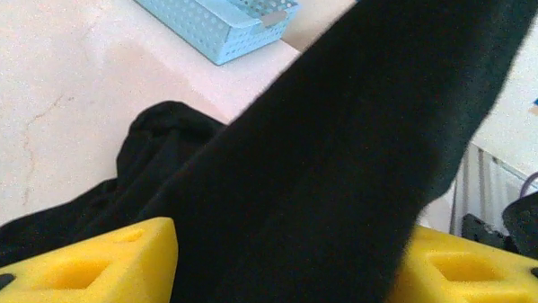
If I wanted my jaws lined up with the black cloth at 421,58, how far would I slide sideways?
right by 2.6 cm
